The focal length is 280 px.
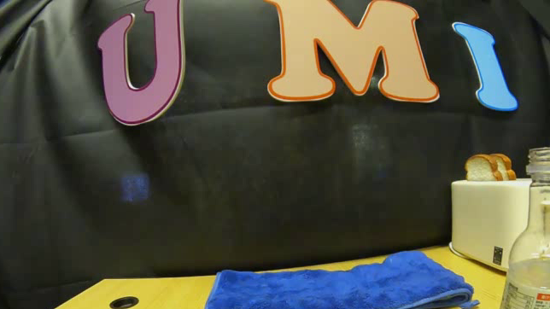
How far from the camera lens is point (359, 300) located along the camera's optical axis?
9.41 inches

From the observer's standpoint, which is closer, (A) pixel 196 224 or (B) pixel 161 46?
(B) pixel 161 46

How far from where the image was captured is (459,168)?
46.5 centimetres

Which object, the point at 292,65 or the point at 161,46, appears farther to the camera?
the point at 292,65

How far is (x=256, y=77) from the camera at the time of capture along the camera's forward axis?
472mm

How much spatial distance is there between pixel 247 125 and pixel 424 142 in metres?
0.33

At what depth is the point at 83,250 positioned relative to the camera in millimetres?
452

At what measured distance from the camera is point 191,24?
47.8cm

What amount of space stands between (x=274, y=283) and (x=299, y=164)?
0.759 ft

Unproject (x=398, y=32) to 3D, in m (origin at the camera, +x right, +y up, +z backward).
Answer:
(0.242, 0.314, -0.488)

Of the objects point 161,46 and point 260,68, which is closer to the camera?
point 161,46

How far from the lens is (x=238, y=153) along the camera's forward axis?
1.549 ft

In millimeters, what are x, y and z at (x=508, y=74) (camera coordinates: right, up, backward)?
(581, 294, -496)

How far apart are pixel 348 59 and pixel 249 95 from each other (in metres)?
0.19

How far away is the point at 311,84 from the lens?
18.22 inches

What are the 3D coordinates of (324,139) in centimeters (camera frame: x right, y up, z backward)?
(8.5, 3.1, -47.0)

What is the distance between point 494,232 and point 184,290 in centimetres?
53.5

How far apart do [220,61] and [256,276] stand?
42.1 centimetres

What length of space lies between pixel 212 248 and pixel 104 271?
0.27 m

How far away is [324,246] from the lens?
473mm

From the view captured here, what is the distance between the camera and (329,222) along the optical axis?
1.546ft
